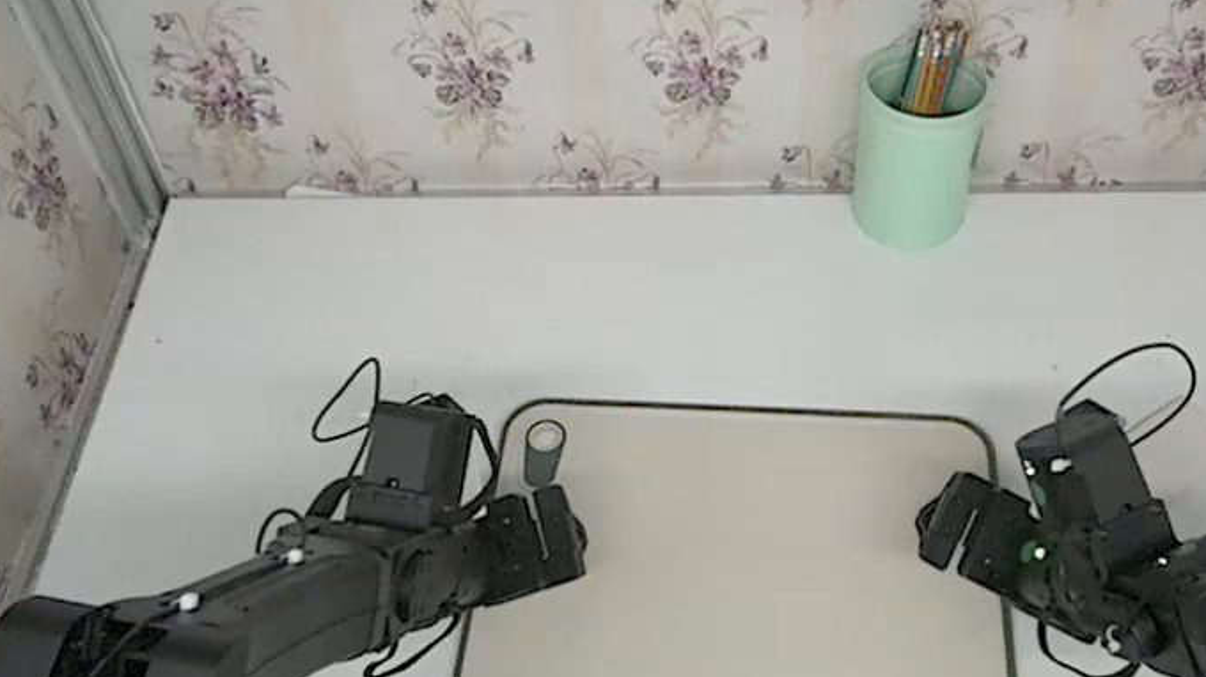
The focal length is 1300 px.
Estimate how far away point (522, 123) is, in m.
1.22
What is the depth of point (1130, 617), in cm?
68.9
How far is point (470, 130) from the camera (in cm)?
122.2
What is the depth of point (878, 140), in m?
1.11
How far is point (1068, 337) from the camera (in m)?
1.13
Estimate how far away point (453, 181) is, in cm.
125.2
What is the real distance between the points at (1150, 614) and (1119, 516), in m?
0.07
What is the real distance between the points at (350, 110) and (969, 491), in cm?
68.2
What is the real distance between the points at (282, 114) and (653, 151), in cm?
34.5
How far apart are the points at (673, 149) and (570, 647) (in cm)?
50.6
